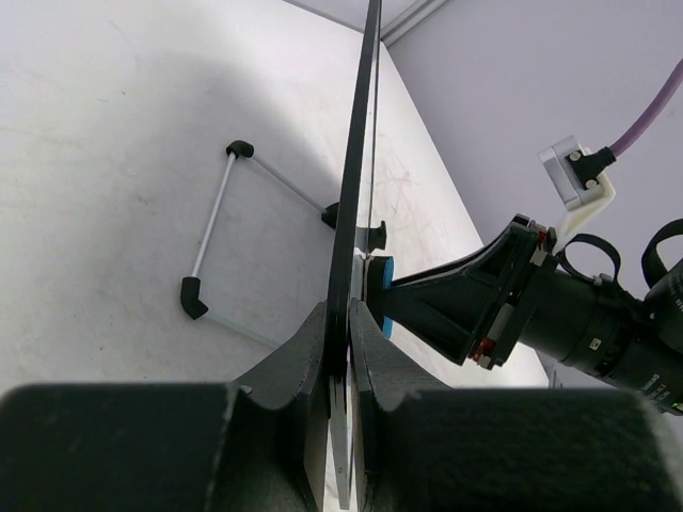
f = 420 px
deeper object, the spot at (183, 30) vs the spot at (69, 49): The spot at (183, 30).
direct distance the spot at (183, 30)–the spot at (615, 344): 396 mm.
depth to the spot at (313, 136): 445 mm.
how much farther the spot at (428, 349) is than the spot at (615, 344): 207 mm.
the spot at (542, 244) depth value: 247 mm.
